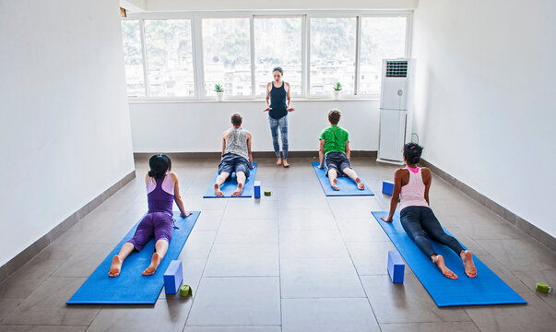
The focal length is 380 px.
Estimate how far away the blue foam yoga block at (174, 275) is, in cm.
252.0
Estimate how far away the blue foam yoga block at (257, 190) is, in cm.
442.2
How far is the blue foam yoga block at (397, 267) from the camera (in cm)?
263.3
